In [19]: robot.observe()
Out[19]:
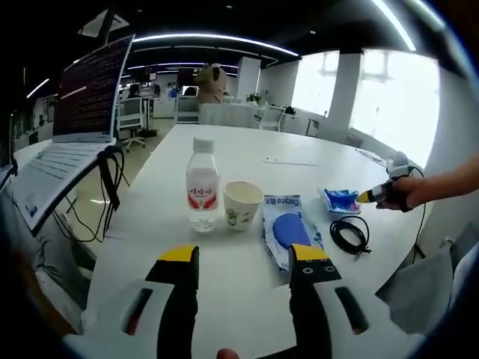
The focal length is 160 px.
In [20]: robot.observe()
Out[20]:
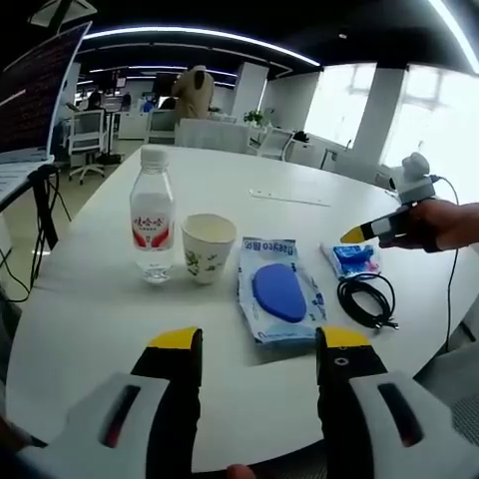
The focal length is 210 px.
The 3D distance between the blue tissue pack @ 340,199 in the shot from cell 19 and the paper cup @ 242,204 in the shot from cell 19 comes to 28cm.
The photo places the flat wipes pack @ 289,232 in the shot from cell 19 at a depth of 30cm.
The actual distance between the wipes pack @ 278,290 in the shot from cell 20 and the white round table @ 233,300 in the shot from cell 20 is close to 7cm.
